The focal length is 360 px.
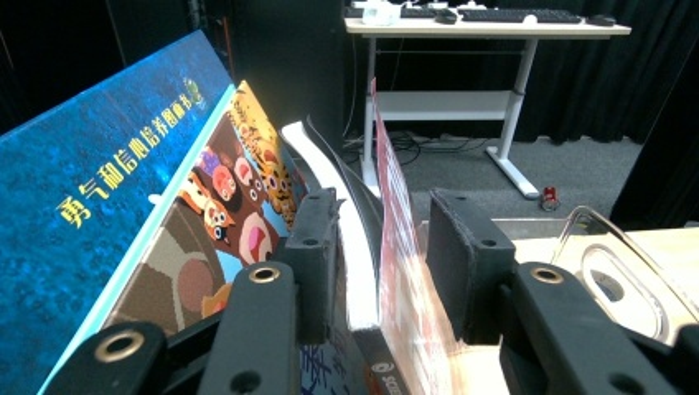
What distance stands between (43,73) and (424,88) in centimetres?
150.6

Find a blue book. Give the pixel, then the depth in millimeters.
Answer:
(91,198), 101 millimeters

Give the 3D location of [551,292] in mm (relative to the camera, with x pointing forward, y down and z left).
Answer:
(63, 17, -36)

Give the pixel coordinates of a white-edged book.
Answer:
(350, 247)

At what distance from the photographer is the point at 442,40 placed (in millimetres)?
1694

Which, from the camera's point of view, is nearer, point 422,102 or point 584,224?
point 584,224

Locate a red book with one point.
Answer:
[396,214]

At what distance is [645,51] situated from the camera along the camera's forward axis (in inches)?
76.92

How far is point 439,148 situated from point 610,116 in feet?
3.62

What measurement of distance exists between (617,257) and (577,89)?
7.173ft

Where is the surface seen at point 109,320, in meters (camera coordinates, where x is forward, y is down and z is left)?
(0.085, 0.029, 0.057)

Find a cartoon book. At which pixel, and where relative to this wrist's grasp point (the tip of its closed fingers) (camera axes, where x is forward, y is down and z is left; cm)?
(229, 204), offset (3.8, -0.4, 6.1)

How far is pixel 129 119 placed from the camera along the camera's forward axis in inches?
4.97

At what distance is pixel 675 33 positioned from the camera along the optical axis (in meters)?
1.93

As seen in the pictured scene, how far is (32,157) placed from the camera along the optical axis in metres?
0.09

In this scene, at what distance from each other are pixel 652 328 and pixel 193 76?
1.044 feet

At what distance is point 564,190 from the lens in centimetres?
175.7

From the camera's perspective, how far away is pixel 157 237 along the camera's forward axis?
10.7 cm

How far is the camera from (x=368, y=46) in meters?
1.54

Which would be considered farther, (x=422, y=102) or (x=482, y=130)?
(x=482, y=130)
